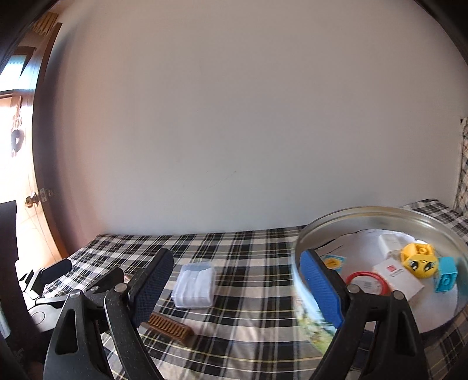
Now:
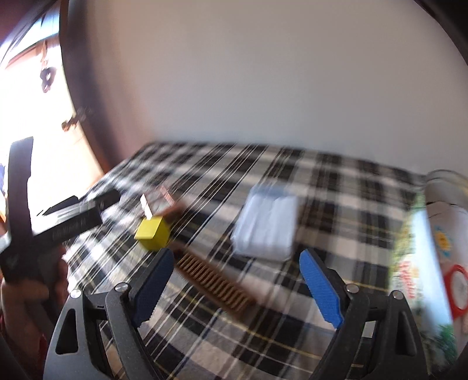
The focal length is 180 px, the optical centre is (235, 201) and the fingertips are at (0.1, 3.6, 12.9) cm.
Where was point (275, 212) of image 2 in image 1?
[199, 278]
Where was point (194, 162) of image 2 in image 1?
[142, 251]
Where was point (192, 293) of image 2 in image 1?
[151, 335]
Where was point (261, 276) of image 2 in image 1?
[195, 318]
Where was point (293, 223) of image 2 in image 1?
[211, 283]
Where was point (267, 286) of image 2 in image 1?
[200, 323]
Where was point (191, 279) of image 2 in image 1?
[150, 325]
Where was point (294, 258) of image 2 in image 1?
[216, 305]
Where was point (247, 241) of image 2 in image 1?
[182, 298]
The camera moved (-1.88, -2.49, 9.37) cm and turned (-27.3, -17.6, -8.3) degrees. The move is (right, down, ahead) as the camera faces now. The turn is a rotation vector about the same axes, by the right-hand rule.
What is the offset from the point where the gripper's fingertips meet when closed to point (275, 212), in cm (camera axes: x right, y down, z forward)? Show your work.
Same point in image 1: (199, 278)
Lens distortion: too large to triangulate
Estimated depth: about 17.2 cm
Right of the camera = (x - centre x) * depth / focal length = (275 - 235) * 17.2 / 180 = 3.8 cm
Down from the camera = (y - centre y) * depth / focal length = (212 - 201) * 17.2 / 180 = 1.1 cm
Offset = (right, down, depth) - fingertips = (3.8, 1.1, 17.2) - (0.1, 3.6, 12.9) = (3.7, -2.5, 4.3) cm
Between the fingers? no
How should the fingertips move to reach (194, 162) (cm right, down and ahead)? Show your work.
Same point in image 1: (142, 251)
Lens distortion: too large to triangulate
Estimated depth: about 32.7 cm
Right of the camera: about -7.7 cm
Down from the camera: about -7.2 cm
Offset = (right, down, depth) - fingertips = (-7.7, -7.2, 32.7) - (0.1, 3.6, 12.9) = (-7.8, -10.8, 19.8) cm
Between the fingers? no
